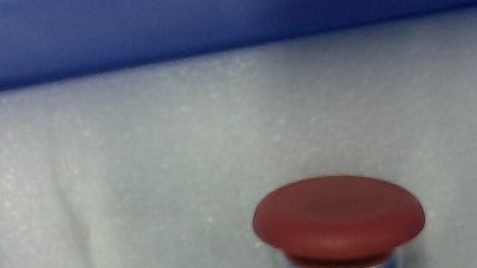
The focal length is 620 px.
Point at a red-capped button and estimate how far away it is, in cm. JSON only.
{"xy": [345, 222], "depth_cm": 13.5}
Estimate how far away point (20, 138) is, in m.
0.147
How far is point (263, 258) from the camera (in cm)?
15.9
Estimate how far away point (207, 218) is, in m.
0.155
